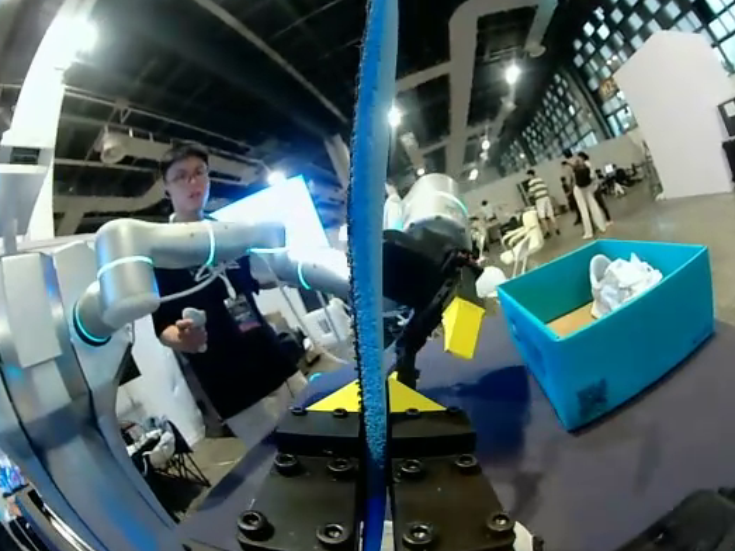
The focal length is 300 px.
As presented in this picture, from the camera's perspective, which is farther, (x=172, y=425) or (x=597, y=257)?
(x=172, y=425)

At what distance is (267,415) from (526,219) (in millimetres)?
2757

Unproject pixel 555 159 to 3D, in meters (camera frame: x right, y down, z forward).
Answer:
(4.401, -2.720, 5.540)

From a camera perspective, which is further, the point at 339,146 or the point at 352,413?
the point at 339,146

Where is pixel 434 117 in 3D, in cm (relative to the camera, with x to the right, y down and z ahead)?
(166.7, -397.0, 654.2)

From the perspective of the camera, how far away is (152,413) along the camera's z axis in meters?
2.111

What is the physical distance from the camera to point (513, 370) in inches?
19.71

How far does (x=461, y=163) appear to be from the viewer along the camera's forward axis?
22.162 ft

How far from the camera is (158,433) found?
151.4 centimetres

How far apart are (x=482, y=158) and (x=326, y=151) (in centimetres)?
388.1

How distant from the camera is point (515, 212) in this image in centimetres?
599.2

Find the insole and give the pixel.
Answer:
[371,249]

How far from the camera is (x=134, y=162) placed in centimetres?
396.0

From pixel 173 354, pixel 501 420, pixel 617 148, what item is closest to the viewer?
pixel 501 420

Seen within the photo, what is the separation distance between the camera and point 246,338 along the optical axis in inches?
36.78

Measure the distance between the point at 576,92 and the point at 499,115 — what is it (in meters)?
2.269

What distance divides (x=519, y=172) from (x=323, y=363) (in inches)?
231.45

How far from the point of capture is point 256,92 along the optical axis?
4.622 m
